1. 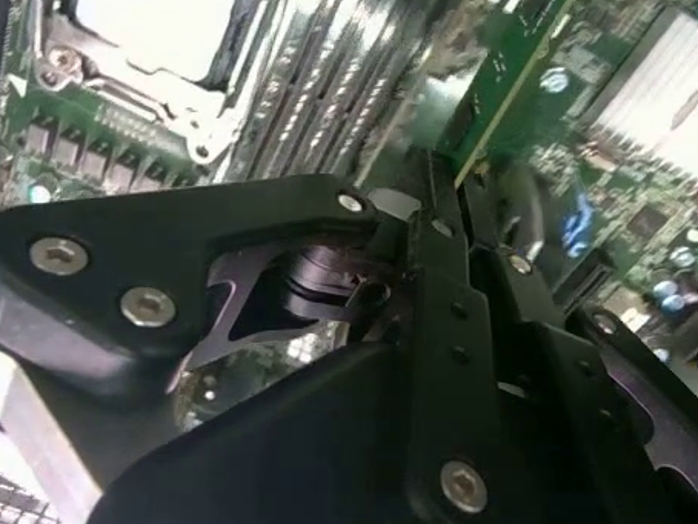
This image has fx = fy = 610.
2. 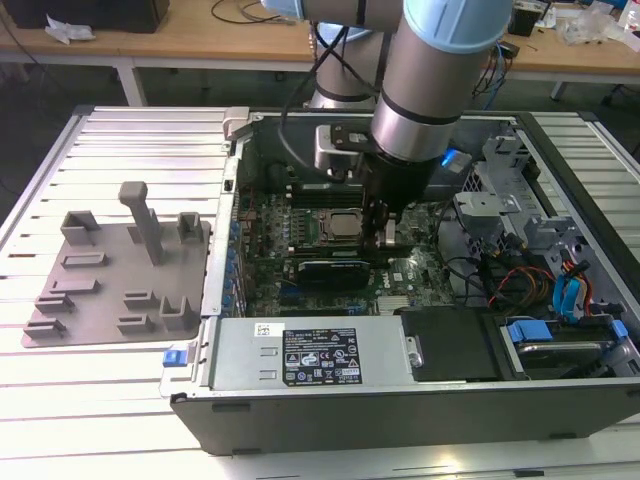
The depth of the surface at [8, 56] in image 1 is twenty-one centimetres.
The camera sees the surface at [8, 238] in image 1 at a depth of eight centimetres.
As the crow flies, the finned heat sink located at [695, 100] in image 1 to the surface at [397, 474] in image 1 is sixteen centimetres.
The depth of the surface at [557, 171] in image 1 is twenty-one centimetres.
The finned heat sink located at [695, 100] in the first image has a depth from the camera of seventeen centimetres.
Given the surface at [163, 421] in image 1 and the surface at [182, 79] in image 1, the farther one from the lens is the surface at [182, 79] in image 1.
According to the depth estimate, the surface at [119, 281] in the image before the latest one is eight centimetres from the camera.
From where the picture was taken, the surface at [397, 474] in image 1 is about seven centimetres away.
